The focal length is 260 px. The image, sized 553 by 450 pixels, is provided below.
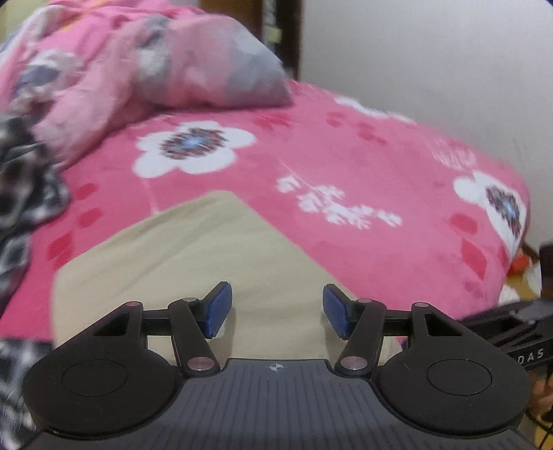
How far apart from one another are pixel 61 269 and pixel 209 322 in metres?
0.19

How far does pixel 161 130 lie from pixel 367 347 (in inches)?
23.83

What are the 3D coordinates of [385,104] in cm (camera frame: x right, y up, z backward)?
(67.6, 77.6, -139.9)

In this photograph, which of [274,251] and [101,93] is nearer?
[274,251]

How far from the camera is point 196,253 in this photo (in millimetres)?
212

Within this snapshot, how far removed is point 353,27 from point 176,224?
6.003 feet

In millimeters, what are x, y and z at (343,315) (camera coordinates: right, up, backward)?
(28, -37, -105)

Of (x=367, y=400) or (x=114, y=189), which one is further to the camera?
(x=114, y=189)

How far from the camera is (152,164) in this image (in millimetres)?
416

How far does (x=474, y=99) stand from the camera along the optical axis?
886 mm

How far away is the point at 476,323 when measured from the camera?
0.552ft

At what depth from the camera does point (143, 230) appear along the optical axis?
0.22 m

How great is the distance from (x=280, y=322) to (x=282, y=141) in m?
0.39

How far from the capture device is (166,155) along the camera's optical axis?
1.436ft

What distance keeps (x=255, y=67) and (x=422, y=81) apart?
1102 millimetres

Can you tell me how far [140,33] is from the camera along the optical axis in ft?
1.51

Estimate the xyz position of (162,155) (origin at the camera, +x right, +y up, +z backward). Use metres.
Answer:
(-0.214, 0.135, -0.440)

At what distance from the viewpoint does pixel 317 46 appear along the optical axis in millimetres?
1658

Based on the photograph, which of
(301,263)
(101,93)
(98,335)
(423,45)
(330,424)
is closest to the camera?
(330,424)

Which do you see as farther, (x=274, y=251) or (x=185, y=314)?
(x=274, y=251)

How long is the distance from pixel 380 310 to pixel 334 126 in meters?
0.55

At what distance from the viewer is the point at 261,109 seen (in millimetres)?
630

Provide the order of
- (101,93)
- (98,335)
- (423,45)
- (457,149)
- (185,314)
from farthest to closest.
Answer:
1. (423,45)
2. (457,149)
3. (101,93)
4. (185,314)
5. (98,335)
